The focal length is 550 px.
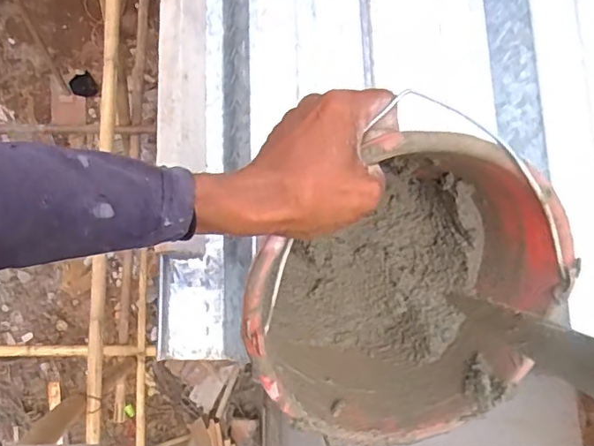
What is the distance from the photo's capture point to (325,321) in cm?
53.1

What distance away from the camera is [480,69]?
721 millimetres

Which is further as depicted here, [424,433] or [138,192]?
[424,433]

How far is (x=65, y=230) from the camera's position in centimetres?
28.3

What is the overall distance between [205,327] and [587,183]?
0.48 metres

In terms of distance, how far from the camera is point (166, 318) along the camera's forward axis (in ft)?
1.96

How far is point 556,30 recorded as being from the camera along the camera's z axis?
70.4 cm

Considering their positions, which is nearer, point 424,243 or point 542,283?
point 542,283

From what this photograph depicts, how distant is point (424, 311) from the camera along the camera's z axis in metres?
0.53

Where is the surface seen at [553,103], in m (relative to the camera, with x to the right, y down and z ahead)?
(0.289, -0.138, 0.693)

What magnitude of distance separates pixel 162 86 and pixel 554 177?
0.47m

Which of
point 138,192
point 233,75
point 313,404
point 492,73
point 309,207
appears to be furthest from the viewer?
point 492,73

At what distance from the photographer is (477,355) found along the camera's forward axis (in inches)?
19.35

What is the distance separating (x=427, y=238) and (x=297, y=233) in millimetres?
230

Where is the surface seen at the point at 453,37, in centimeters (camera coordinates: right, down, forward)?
(18.7, -22.8, 71.7)

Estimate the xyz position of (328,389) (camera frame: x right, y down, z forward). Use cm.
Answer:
(2.4, 14.0, 47.5)

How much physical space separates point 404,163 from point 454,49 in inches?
11.45

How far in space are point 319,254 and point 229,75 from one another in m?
0.26

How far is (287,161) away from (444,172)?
7.60 inches

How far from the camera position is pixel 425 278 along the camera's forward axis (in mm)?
533

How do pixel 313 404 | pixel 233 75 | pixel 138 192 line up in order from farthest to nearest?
pixel 233 75 → pixel 313 404 → pixel 138 192

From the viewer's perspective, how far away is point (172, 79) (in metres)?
0.60

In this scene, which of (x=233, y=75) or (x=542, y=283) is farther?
(x=233, y=75)
